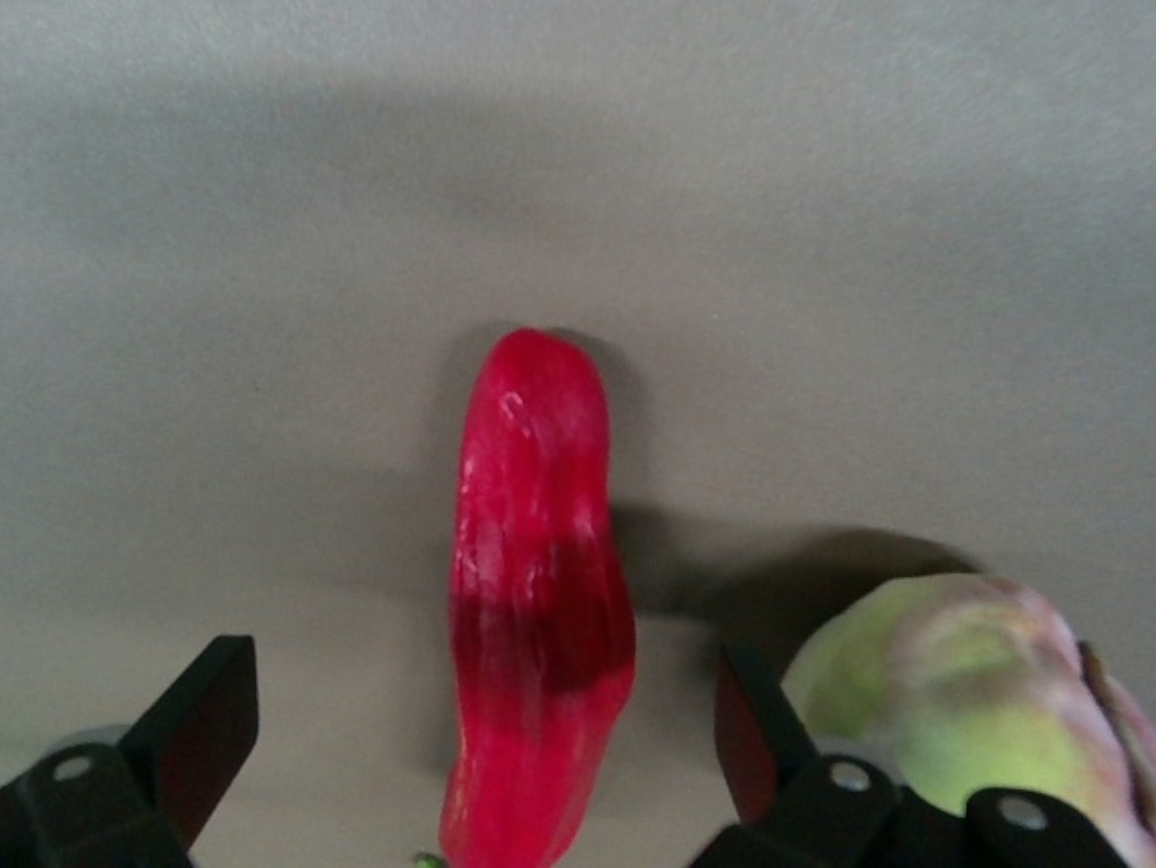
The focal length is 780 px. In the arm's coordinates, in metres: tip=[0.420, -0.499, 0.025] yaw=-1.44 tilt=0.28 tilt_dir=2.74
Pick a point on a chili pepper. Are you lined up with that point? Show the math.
Chili pepper: at (535, 594)
Where the gripper would land: (487, 688)
Error right in the picture ≈ 0.010 m
Error up in the picture ≈ 0.022 m
Picture right, in the arm's axes = (cos(yaw), sin(yaw)) = (cos(-1.44), sin(-1.44)) = (0.130, -0.991)
Picture up, in the arm's axes = (-sin(yaw), cos(yaw)) = (0.991, 0.130)
Move = error right × picture right + error up × picture up = 0.010 × (0.130, -0.991) + 0.022 × (0.991, 0.130) = (0.023, -0.007) m
New position = tip + move = (0.420, -0.499) + (0.023, -0.007) = (0.443, -0.506) m
Length of the move = √(0.023² + (-0.007)²) = 0.024 m
Lined up (within 0.02 m)? 0.024 ≥ 0.02, so no
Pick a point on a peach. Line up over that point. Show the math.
Peach: at (975, 695)
Where the gripper would land: (487, 688)
Error right in the picture ≈ 0.088 m
Error up in the picture ≈ 0.019 m
Picture right, in the arm's axes = (cos(yaw), sin(yaw)) = (cos(-1.44), sin(-1.44)) = (0.130, -0.991)
Picture up, in the arm's axes = (-sin(yaw), cos(yaw)) = (0.991, 0.130)
Move = error right × picture right + error up × picture up = 0.088 × (0.130, -0.991) + 0.019 × (0.991, 0.130) = (0.030, -0.085) m
New position = tip + move = (0.420, -0.499) + (0.030, -0.085) = (0.450, -0.584) m
Length of the move = √(0.030² + (-0.085)²) = 0.090 m
Lined up to begin with (within 0.02 m)? 0.090 ≥ 0.02, so no
